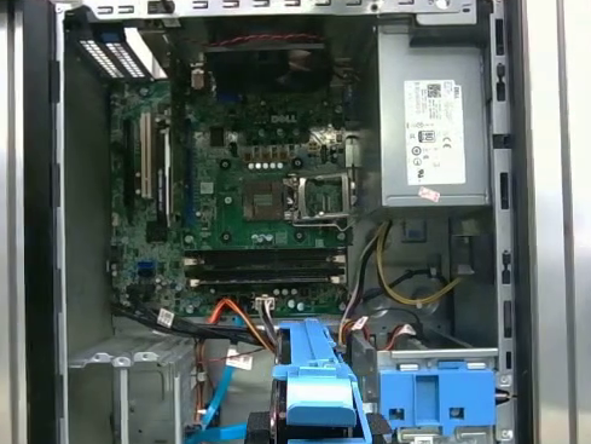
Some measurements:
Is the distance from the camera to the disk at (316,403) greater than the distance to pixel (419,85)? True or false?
false
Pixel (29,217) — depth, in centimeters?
Somewhere near 33.4 centimeters.
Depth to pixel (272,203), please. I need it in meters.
0.492 meters, roughly.
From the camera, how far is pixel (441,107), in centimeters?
Approximately 36.1 centimeters.
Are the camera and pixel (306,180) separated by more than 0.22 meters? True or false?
true
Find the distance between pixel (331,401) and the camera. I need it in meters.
Approximately 0.125 meters.
